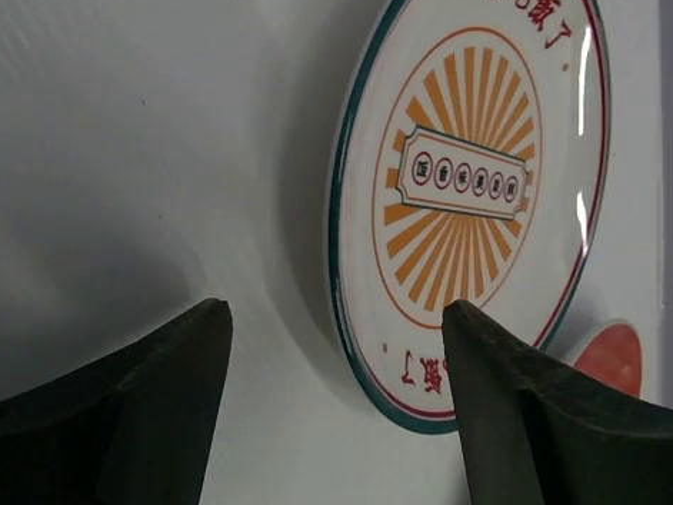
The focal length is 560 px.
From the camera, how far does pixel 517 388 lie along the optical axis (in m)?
0.086

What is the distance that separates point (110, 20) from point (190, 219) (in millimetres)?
50

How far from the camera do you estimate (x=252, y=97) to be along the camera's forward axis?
0.507ft

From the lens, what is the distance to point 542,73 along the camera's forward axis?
24.9cm

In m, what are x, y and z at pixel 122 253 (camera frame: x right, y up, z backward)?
(-0.052, 0.000, -0.138)

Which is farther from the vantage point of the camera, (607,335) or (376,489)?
(607,335)

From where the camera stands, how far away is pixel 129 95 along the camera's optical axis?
0.131 meters

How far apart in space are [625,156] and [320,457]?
0.295 m

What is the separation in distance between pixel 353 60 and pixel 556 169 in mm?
147

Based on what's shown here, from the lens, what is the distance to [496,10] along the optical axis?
21.3cm

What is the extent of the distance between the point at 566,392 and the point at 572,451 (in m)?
0.023

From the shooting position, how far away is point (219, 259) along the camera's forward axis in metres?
0.158

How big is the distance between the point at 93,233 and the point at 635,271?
426mm

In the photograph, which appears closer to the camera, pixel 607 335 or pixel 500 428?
pixel 500 428

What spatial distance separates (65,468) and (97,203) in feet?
0.244

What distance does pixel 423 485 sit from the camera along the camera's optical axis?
0.265 meters

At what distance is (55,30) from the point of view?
11.8 centimetres

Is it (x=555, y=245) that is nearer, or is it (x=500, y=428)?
(x=500, y=428)

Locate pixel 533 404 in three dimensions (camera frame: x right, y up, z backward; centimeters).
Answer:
(2.9, -2.2, -8.0)

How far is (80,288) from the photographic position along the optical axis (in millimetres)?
132

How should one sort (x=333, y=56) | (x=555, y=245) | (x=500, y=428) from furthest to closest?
(x=555, y=245) → (x=333, y=56) → (x=500, y=428)

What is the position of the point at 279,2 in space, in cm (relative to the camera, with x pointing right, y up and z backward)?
(-1.6, 6.9, -15.4)

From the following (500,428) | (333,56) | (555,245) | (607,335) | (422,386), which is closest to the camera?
(500,428)
